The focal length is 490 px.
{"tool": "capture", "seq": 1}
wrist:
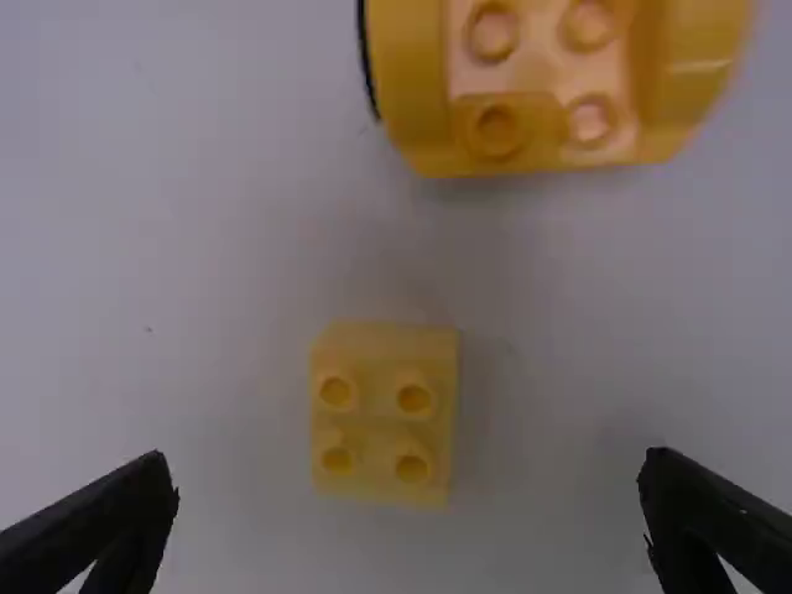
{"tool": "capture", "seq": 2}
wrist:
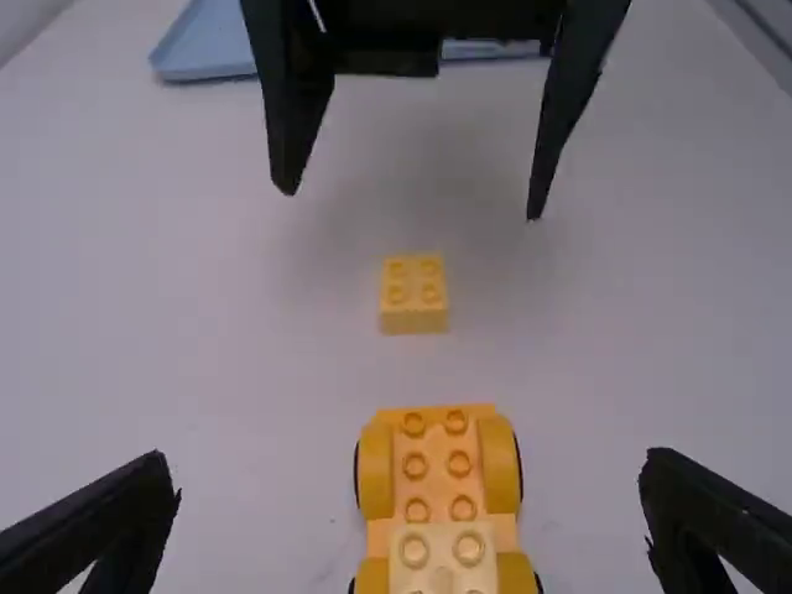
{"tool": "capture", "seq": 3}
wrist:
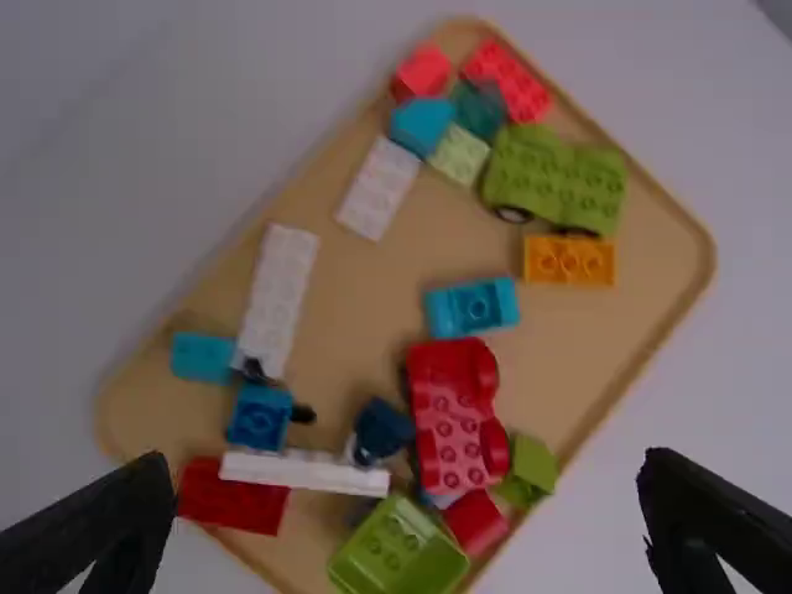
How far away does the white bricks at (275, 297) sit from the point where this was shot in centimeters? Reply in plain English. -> It's 31.4 cm away.
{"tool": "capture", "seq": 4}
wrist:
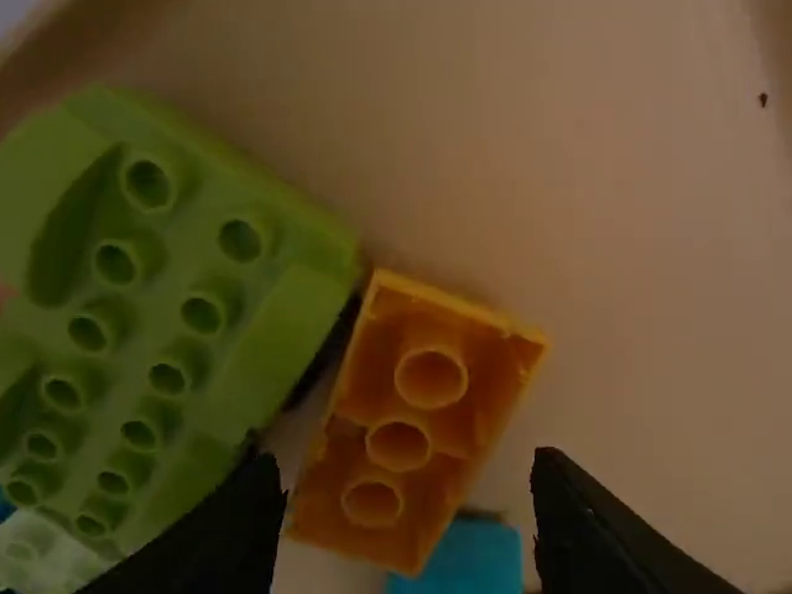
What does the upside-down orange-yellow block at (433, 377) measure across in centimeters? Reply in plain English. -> 3.1 cm, roughly.
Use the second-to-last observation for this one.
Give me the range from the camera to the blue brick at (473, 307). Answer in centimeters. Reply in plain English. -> It's roughly 31.7 cm from the lens.
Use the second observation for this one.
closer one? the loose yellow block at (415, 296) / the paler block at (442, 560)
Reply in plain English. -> It's the paler block.
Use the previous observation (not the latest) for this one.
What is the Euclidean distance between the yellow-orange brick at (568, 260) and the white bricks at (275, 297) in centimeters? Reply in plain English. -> roughly 19.6 cm
